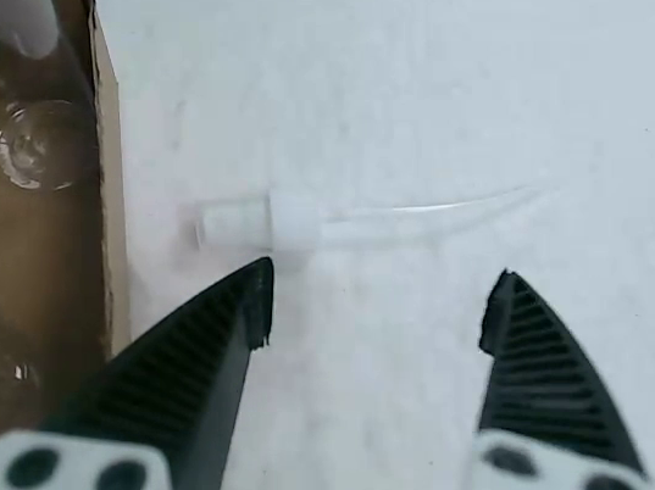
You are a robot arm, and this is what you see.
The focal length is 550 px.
The estimated width of the small cap at (276, 222) is 0.020 meters.
The estimated depth of the cardboard box from the camera is 0.198 meters.
Measured along its longest side, the small cap at (276, 222) is about 0.046 meters.
